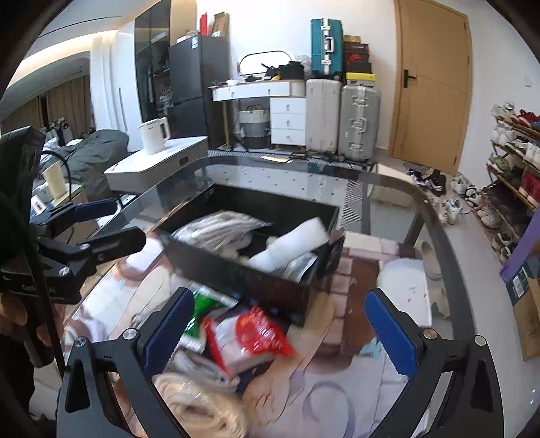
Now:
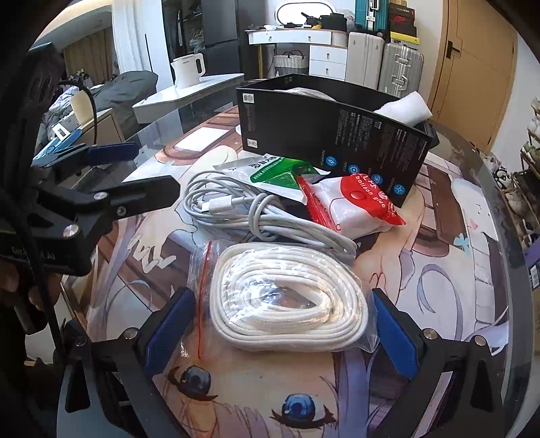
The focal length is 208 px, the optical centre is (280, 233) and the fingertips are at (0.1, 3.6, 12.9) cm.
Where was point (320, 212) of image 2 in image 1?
[216, 353]
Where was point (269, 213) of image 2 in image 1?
[178, 359]
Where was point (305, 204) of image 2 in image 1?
[203, 350]
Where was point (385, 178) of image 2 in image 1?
[281, 309]
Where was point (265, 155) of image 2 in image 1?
[190, 283]
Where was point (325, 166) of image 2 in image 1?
[233, 297]
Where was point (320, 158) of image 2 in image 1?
[229, 290]
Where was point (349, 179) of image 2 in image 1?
[244, 318]
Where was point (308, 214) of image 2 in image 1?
[211, 352]
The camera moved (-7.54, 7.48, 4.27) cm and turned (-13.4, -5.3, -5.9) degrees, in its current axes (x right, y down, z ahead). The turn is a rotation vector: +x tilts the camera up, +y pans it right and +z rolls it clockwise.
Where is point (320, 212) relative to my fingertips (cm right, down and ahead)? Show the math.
In image 1: (216, 353)
Lens distortion: too large to triangulate
Estimated depth ≈ 13.4 cm
Right of the camera = (x - centre x) · depth / focal length = (320 - 280) · 13.4 / 208 = 2.6 cm
Down from the camera = (y - centre y) · depth / focal length = (212 - 233) · 13.4 / 208 = -1.4 cm
Offset = (right, down, depth) - fingertips = (2.6, -1.4, 13.4) - (0.1, 3.6, 12.9) = (2.5, -5.0, 0.5) cm
If I closed now, would that point be between the fingertips? no
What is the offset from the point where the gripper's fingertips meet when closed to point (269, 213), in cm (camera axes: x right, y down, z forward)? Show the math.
In image 1: (178, 359)
Lens distortion: too large to triangulate
Estimated depth ≈ 12.0 cm
Right of the camera = (x - centre x) · depth / focal length = (269 - 280) · 12.0 / 208 = -0.6 cm
Down from the camera = (y - centre y) · depth / focal length = (213 - 233) · 12.0 / 208 = -1.2 cm
Offset = (right, down, depth) - fingertips = (-0.6, -1.2, 12.0) - (0.1, 3.6, 12.9) = (-0.7, -4.8, -0.9) cm
If I closed now, would that point be between the fingertips? no
